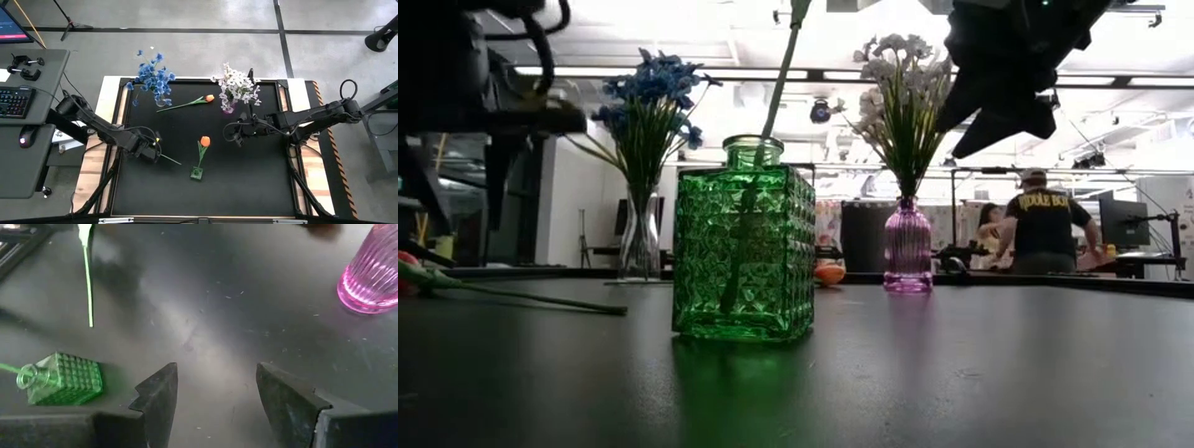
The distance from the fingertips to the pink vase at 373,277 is 18.4 centimetres.
